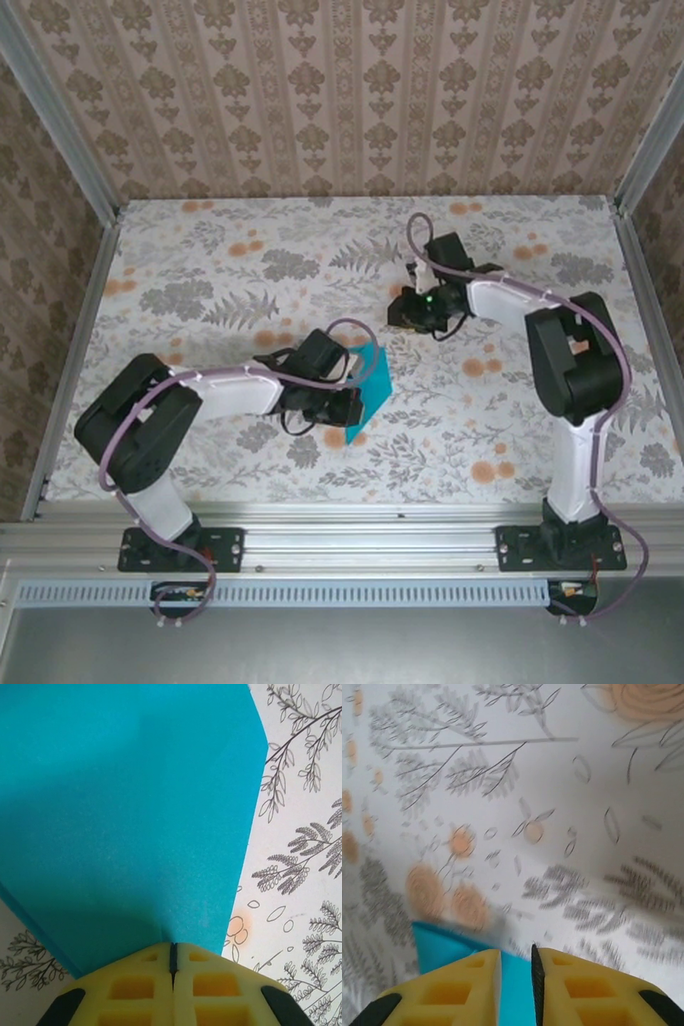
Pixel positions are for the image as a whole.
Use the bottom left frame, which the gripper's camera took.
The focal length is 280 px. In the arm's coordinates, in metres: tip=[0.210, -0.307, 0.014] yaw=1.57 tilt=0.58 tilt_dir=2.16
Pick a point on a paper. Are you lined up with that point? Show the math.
Paper: pixel (100, 805)
Spot straight below the gripper: (169, 954)
Error right in the picture ≈ -0.022 m
Error up in the picture ≈ 0.050 m
Picture right, in the arm's axes = (cos(yaw), sin(yaw)) = (cos(1.57), sin(1.57)) = (0.001, 1.000)
Picture up, in the arm's axes = (-sin(yaw), cos(yaw)) = (-1.000, 0.001)
Move = error right × picture right + error up × picture up = -0.022 × (0.001, 1.000) + 0.050 × (-1.000, 0.001) = (-0.050, -0.022) m
Goal = tip + move = (0.210, -0.307) + (-0.050, -0.022) = (0.160, -0.329) m
Length of the move = √((-0.050)² + (-0.022)²) = 0.055 m
Lined up (within 0.02 m)? 0.055 ≥ 0.02, so no
